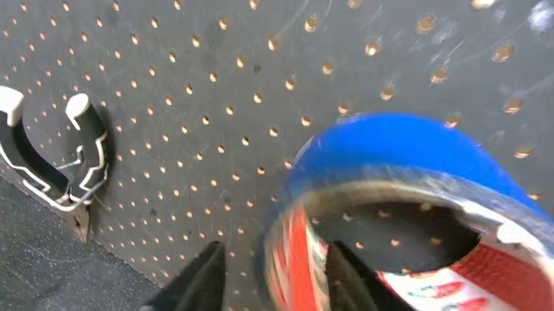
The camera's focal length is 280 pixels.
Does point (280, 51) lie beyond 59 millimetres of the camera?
Yes
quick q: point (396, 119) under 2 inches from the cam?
No
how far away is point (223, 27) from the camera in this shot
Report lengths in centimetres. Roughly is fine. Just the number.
13
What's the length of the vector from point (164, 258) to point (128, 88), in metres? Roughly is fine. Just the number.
0.16
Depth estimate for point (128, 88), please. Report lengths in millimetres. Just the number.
179
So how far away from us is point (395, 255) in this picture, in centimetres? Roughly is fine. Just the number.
14
